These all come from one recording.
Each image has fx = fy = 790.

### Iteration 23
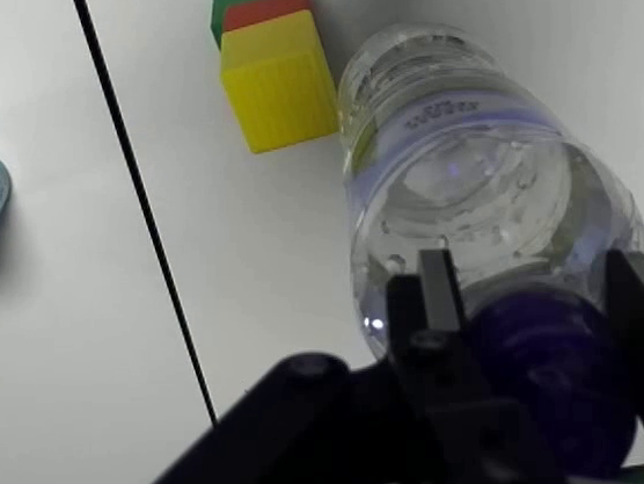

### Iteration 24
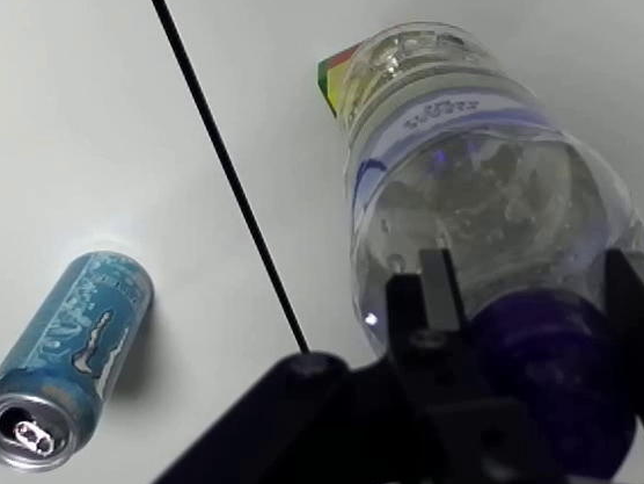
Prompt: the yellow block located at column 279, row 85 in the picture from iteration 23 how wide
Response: 5.1 cm.

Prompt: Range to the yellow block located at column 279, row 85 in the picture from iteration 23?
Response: 39.1 cm.

